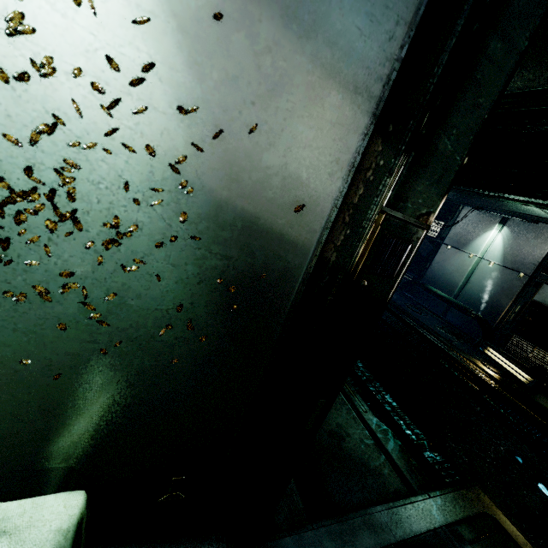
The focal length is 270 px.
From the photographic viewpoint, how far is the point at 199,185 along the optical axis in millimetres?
807

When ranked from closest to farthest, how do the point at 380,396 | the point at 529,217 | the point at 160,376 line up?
the point at 160,376 < the point at 380,396 < the point at 529,217

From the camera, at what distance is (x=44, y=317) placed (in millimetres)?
818

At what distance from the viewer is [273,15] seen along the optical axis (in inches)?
27.4

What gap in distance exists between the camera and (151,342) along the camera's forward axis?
0.97 meters

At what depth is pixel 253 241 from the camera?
0.94 m

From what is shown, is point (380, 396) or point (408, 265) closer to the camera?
point (408, 265)

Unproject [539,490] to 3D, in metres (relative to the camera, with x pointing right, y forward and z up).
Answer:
(4.73, 4.88, -3.85)

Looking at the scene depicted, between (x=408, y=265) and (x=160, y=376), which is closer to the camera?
(x=160, y=376)

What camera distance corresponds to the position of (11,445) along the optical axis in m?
0.96

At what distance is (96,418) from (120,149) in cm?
96

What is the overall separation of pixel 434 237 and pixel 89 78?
14.0m

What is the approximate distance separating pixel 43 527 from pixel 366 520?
291 centimetres

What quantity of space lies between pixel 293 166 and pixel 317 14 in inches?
14.9

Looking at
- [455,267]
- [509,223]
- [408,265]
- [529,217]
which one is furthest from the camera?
[455,267]

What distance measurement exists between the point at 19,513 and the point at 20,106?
1013 mm

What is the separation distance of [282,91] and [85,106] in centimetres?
50

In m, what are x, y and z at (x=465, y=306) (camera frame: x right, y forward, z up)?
(7.12, 10.19, -1.19)

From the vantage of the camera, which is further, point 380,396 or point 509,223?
point 509,223

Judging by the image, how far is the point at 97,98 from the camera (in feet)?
2.14

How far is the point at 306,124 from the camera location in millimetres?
836

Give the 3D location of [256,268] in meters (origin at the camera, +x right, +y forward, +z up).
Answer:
(-0.06, 0.99, 0.02)

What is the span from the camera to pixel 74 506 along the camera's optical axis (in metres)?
0.80
